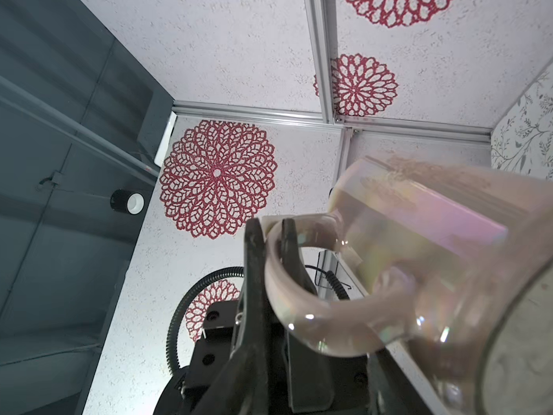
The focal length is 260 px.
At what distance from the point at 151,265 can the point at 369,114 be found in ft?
2.462

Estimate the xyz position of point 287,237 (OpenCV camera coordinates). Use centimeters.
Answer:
(0.5, 1.2, 10.7)

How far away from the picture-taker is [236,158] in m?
0.848

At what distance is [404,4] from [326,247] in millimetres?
505

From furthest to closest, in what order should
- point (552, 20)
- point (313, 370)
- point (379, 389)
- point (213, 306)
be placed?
point (552, 20) > point (213, 306) > point (313, 370) > point (379, 389)

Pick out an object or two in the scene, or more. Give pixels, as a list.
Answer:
- tall pale pink mug (448, 246)

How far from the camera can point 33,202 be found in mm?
2507

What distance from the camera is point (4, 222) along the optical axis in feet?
7.753

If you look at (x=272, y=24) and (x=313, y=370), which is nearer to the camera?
(x=313, y=370)

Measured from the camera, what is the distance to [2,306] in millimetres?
2395

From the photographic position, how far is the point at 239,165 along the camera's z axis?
0.836 metres

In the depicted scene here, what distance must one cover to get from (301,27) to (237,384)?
1.986 ft

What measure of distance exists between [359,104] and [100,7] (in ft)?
2.075

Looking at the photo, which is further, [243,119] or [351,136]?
[243,119]

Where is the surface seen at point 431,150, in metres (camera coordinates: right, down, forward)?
(0.432, -0.150, 0.681)

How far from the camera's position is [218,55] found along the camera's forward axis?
68.1 centimetres

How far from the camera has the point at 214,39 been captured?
25.08 inches

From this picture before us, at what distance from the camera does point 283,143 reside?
815 mm
